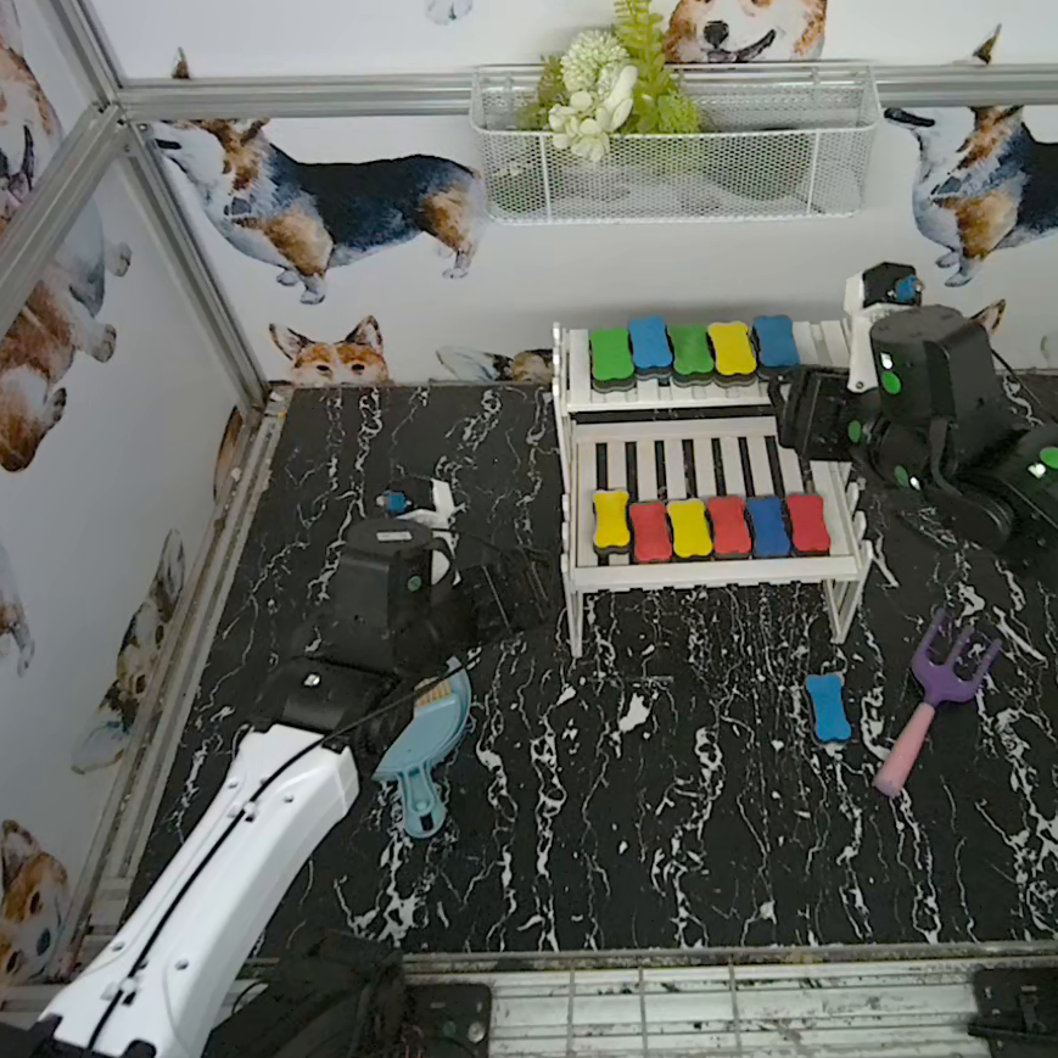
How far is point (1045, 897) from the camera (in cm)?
82.3
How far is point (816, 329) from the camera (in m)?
0.904
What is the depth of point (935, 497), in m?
0.559
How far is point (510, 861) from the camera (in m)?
0.847
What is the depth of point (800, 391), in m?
0.674
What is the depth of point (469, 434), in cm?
119.4
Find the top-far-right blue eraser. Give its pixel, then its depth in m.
(830, 722), 0.920 m
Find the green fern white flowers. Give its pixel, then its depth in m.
(597, 80), 0.815 m
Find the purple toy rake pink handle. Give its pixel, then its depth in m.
(957, 676), 0.959 m
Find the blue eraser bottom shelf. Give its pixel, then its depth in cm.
(770, 537), 89.6 cm
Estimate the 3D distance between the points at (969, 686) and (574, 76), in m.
0.728
